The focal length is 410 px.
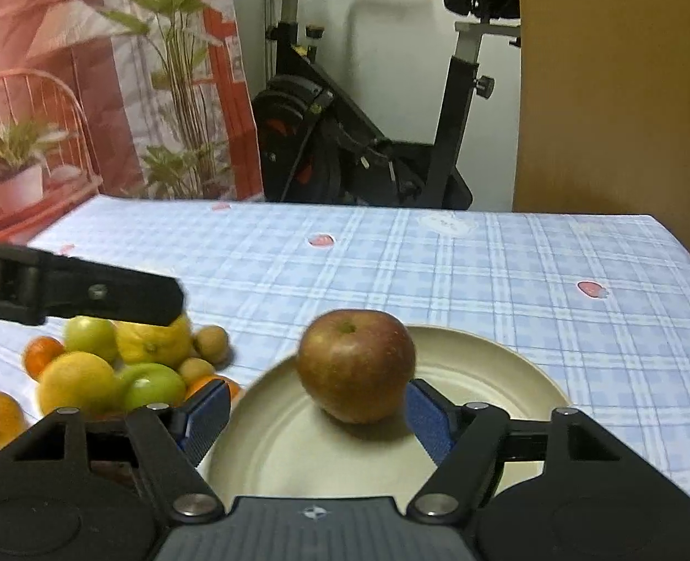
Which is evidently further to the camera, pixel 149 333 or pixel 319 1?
pixel 319 1

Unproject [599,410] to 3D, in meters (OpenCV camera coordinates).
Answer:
(0.164, 0.081, 0.217)

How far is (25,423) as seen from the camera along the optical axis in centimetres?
21.1

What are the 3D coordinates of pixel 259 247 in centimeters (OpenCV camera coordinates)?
(-8.8, -3.4, 41.7)

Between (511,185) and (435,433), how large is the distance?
1.209 meters

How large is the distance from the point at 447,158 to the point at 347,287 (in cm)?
73.2

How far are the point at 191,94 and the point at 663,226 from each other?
1.102 m

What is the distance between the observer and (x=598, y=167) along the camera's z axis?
1.501 feet

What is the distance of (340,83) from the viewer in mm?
1368

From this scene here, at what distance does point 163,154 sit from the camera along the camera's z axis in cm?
99.9

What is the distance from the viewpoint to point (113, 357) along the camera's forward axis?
0.889 feet

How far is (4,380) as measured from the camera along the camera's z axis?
0.263 meters

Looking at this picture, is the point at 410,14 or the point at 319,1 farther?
the point at 319,1

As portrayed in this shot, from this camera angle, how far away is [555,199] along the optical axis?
525mm

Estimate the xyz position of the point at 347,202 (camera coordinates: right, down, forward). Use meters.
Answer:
(0.008, -0.245, 1.286)

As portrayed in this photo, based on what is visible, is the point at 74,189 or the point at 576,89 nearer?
the point at 576,89

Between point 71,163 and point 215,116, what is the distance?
17.07 inches

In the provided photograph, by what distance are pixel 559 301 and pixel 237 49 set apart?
3.648ft

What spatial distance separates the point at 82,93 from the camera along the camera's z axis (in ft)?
2.519

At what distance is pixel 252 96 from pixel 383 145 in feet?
2.333

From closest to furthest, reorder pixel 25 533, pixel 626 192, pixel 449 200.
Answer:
pixel 25 533 < pixel 626 192 < pixel 449 200

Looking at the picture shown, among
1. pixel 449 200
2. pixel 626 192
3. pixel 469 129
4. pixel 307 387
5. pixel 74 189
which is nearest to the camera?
pixel 307 387

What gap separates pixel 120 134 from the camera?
0.887 m
